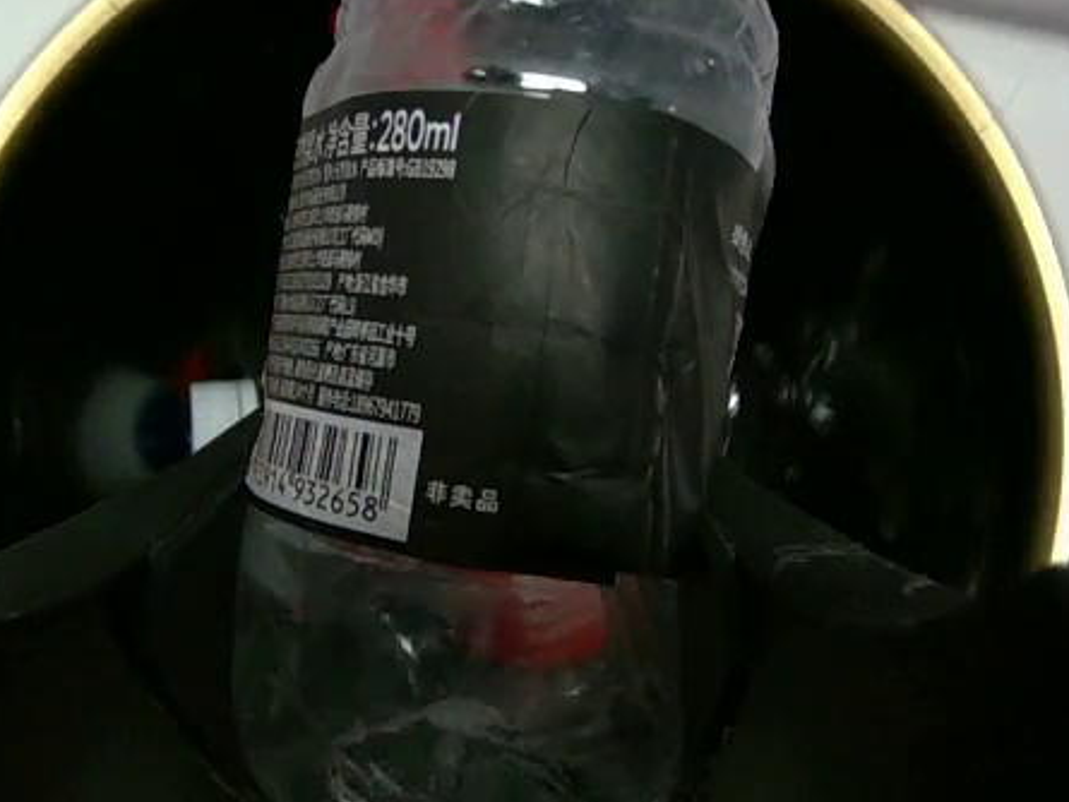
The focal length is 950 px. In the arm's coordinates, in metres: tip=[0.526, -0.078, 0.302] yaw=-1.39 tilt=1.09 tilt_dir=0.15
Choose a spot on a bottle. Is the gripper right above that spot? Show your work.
Bottle: at (532, 195)
Going straight down, the gripper lands at: (471, 417)
Offset right in the picture ≈ 0.005 m
Offset up in the picture ≈ 0.015 m
Picture right, in the arm's axes = (cos(yaw), sin(yaw)) = (cos(-1.39), sin(-1.39)) = (0.180, -0.984)
Picture up, in the arm's axes = (-sin(yaw), cos(yaw)) = (0.984, 0.180)
Move = offset right * picture right + offset up * picture up = 0.005 * (0.180, -0.984) + 0.015 * (0.984, 0.180) = (0.016, -0.002) m
Target = tip + move = (0.526, -0.078) + (0.016, -0.002) = (0.542, -0.080) m
Length of the move = sqrt(0.016^2 + (-0.002)^2) = 0.016 m
Lined up (within 0.02 m)? 0.016 < 0.02, so yes
